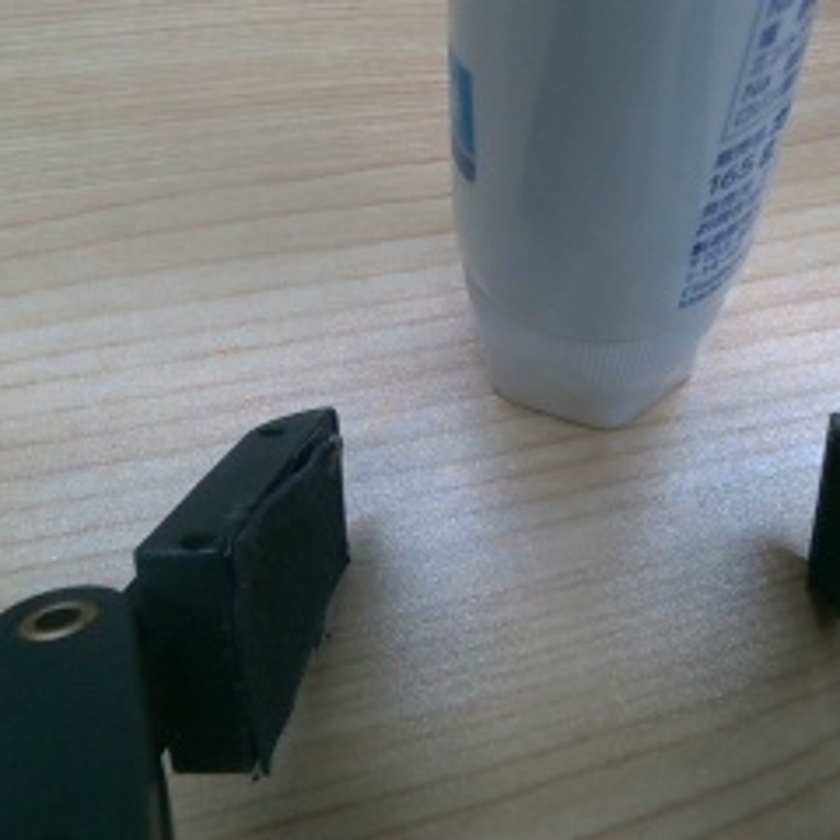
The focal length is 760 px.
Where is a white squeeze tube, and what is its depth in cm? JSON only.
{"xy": [617, 96], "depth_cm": 6.4}
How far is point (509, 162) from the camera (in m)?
0.07
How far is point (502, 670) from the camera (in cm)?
9.9
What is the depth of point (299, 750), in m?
0.09
